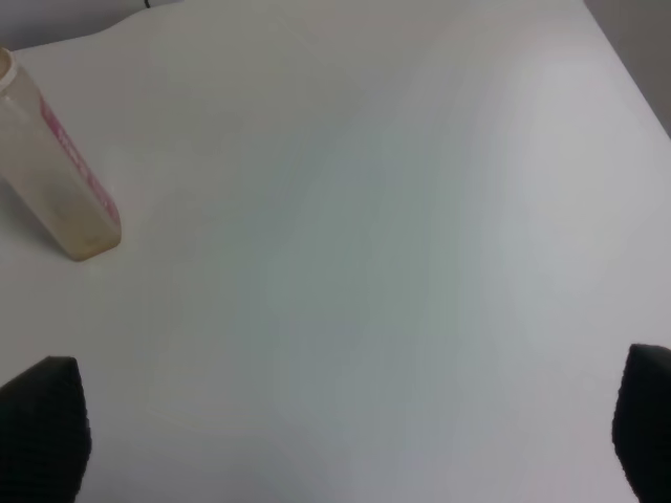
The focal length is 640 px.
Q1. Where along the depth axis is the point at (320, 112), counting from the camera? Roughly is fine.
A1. I'd estimate 51 centimeters.

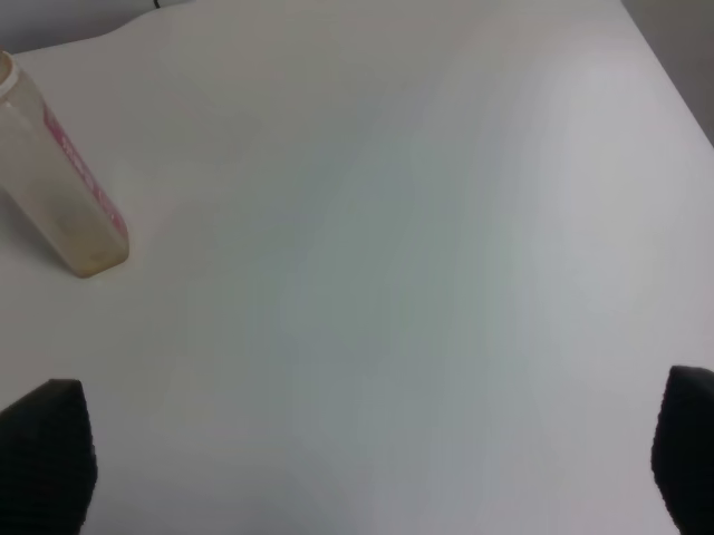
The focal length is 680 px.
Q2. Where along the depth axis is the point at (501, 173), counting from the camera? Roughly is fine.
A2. I'd estimate 46 centimeters.

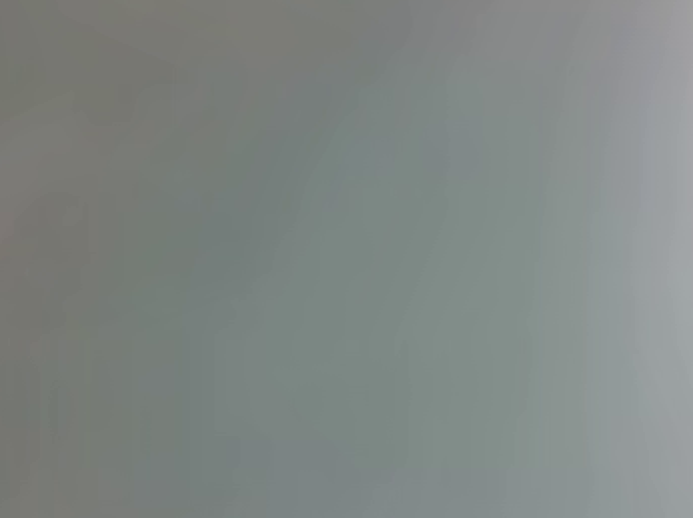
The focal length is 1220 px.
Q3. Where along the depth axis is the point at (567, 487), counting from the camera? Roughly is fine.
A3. I'd estimate 37 centimeters.

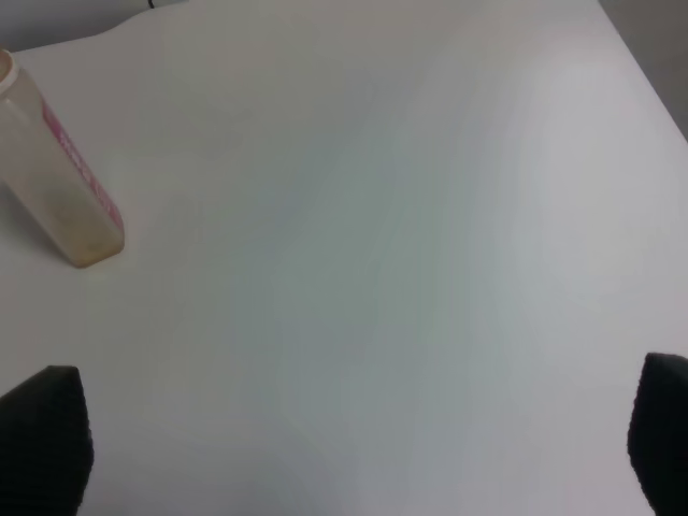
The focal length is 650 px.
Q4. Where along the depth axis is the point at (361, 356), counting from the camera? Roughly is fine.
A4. I'd estimate 37 centimeters.

